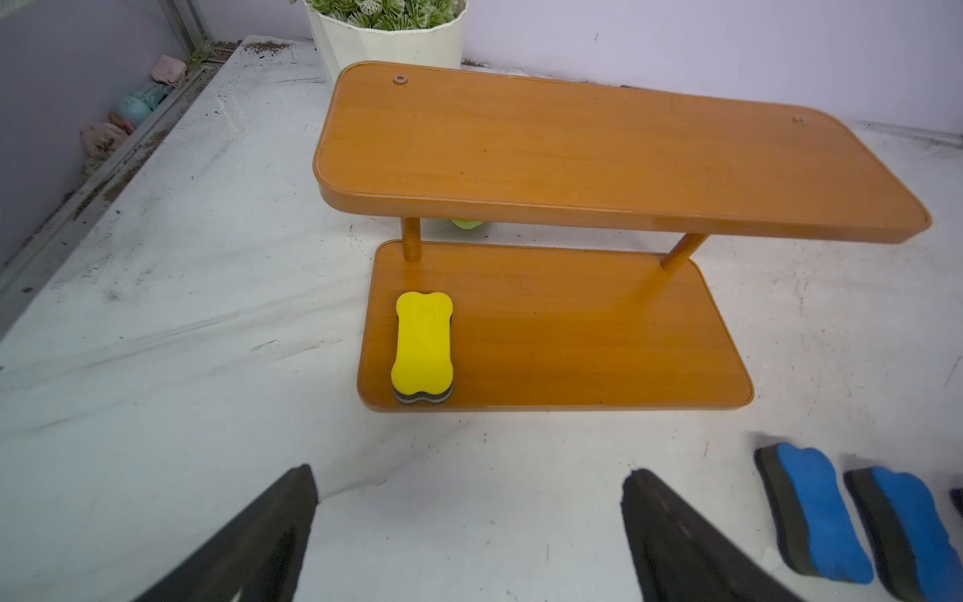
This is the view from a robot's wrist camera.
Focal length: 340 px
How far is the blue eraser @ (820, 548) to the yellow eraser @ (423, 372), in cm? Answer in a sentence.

The segment joining the blue eraser @ (820, 548) and the yellow eraser @ (423, 372) has a length of 25.4 centimeters.

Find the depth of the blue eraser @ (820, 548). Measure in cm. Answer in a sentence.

The estimated depth of the blue eraser @ (820, 548) from the camera is 19.7 centimeters.

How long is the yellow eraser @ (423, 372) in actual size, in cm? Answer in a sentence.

Along its longest axis, the yellow eraser @ (423, 372) measures 7.0 centimeters.

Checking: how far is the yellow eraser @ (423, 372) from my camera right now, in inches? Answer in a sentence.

Looking through the camera, the yellow eraser @ (423, 372) is about 8.5 inches away.

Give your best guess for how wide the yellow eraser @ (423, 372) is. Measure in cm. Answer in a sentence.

From the image, the width of the yellow eraser @ (423, 372) is estimated at 3.4 centimeters.

